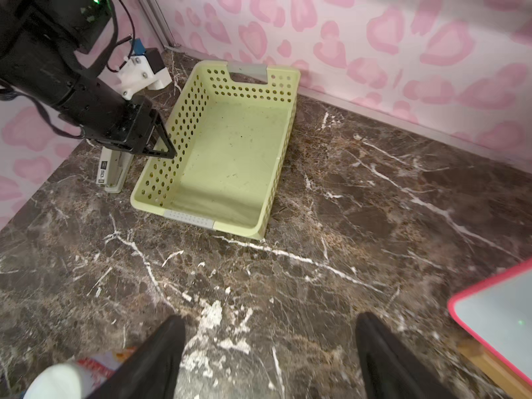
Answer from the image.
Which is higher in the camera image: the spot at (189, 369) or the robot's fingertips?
the robot's fingertips

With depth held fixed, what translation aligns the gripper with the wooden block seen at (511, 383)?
right: 24.9 centimeters, then down: 17.1 centimeters

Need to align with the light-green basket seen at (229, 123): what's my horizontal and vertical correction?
left: 8.6 centimeters, then up: 1.0 centimeters

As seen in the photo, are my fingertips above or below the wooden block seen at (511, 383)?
above

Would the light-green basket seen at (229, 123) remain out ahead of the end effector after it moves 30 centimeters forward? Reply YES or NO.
YES

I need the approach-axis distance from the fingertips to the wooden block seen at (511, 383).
6.6 centimeters

